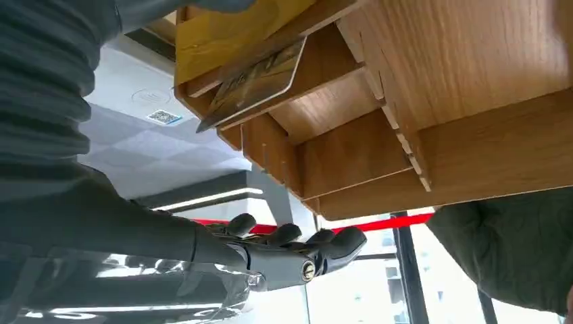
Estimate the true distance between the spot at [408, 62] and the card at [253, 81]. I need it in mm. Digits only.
100
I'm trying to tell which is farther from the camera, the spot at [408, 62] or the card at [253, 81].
spot at [408, 62]
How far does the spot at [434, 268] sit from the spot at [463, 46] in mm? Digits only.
2965
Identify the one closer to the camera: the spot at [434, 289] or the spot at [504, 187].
spot at [504, 187]
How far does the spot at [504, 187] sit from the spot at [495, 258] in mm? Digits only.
584
